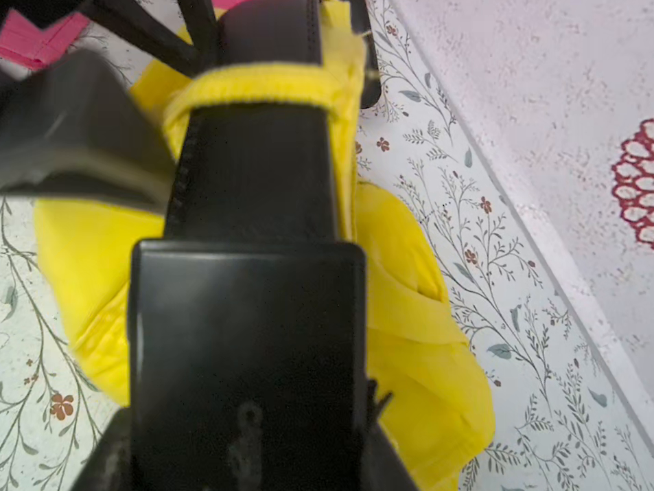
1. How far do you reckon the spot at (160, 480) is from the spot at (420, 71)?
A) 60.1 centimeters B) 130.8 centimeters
A
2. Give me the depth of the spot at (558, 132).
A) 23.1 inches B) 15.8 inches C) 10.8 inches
A
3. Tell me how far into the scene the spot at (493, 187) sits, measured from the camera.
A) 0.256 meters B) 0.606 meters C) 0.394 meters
B
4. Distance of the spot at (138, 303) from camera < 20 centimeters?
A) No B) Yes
B
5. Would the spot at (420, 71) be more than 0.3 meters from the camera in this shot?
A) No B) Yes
B
